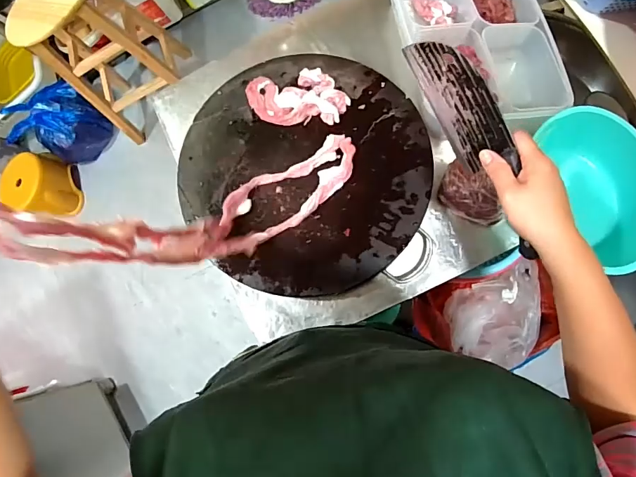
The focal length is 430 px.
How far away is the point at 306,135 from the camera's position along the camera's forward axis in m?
0.574

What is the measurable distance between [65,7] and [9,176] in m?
0.809

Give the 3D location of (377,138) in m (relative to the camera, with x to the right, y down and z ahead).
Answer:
(0.081, -0.135, 0.569)

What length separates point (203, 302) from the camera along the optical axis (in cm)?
139.2

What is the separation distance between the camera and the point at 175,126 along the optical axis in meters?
0.660

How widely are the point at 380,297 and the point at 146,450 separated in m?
0.424

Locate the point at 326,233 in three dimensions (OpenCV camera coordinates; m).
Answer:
(0.010, -0.007, 0.559)

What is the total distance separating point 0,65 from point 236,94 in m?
1.656

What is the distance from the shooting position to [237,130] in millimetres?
597

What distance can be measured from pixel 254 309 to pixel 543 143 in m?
1.071

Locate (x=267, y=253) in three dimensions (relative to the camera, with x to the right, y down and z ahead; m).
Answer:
(-0.066, 0.019, 0.566)

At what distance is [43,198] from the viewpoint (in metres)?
1.305

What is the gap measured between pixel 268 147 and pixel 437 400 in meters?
0.450

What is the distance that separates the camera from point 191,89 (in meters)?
0.652

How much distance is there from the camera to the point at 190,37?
1.501 m

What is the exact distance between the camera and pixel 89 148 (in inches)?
55.18

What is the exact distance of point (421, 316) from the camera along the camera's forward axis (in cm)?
87.3

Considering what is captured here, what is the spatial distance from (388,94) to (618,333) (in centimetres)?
42.0
